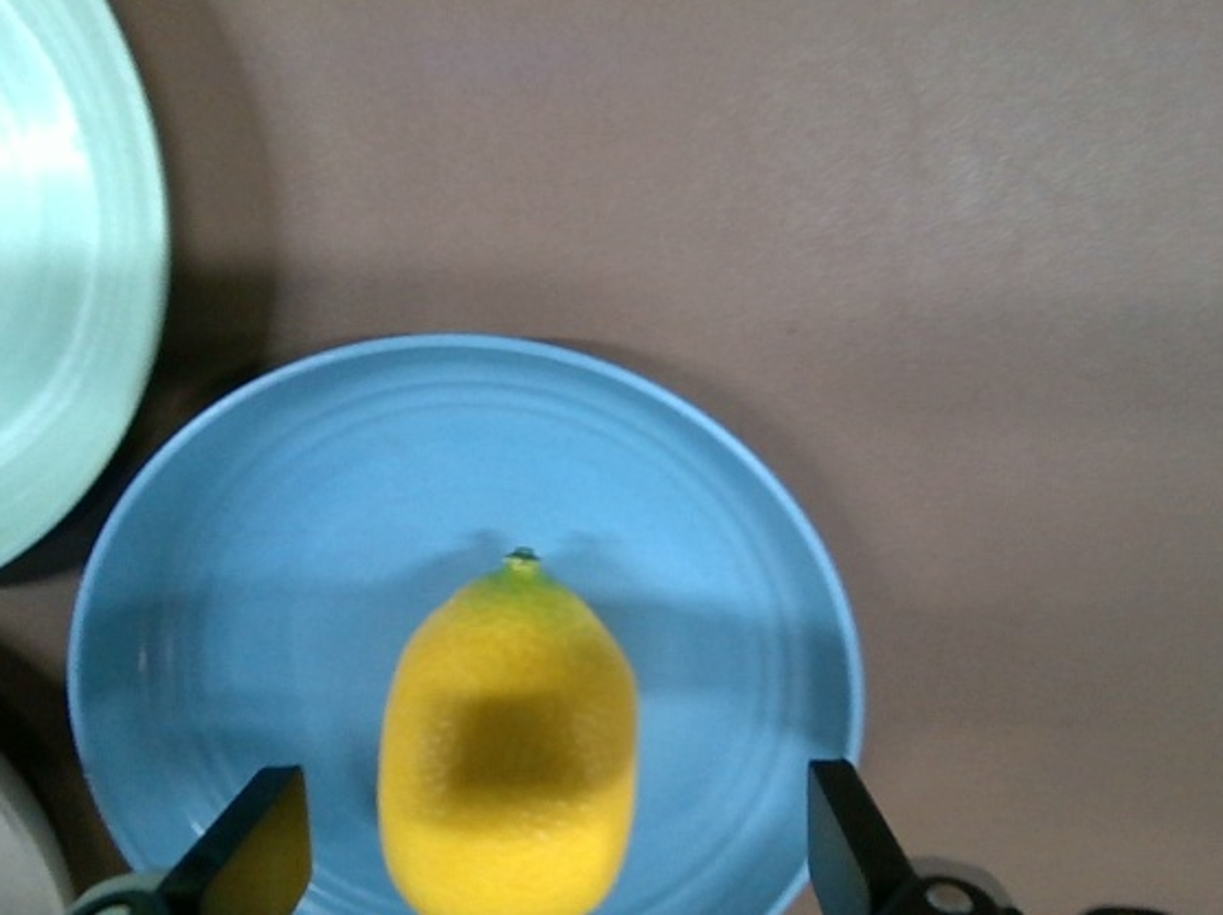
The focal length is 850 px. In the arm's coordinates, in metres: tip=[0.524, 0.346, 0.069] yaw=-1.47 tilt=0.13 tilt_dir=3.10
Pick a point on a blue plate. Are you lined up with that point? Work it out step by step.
Blue plate: at (238, 593)
Going straight down, the gripper lands at: (563, 739)
Error right in the image ≈ -0.086 m
Error up in the image ≈ 0.015 m
Image right, in the arm's axes = (cos(yaw), sin(yaw)) = (cos(-1.47), sin(-1.47)) = (0.101, -0.995)
Image up, in the arm's axes = (-sin(yaw), cos(yaw)) = (0.995, 0.101)
Move = error right × image right + error up × image up = -0.086 × (0.101, -0.995) + 0.015 × (0.995, 0.101) = (0.006, 0.087) m
Goal = tip + move = (0.524, 0.346) + (0.006, 0.087) = (0.530, 0.433) m
Length of the move = √(0.006² + 0.087²) = 0.087 m
Lined up (within 0.02 m)? 0.087 ≥ 0.02, so no
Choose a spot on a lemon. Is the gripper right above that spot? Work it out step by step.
Lemon: at (508, 758)
Going straight down, the gripper lands at: (563, 739)
Error right in the image ≈ -0.011 m
Error up in the image ≈ -0.003 m
Image right, in the arm's axes = (cos(yaw), sin(yaw)) = (cos(-1.47), sin(-1.47)) = (0.101, -0.995)
Image up, in the arm's axes = (-sin(yaw), cos(yaw)) = (0.995, 0.101)
Move = error right × image right + error up × image up = -0.011 × (0.101, -0.995) + (-0.003) × (0.995, 0.101) = (-0.004, 0.011) m
Goal = tip + move = (0.524, 0.346) + (-0.004, 0.011) = (0.520, 0.357) m
Length of the move = √((-0.004)² + 0.011²) = 0.012 m
Lined up (within 0.02 m)? 0.012 < 0.02, so yes
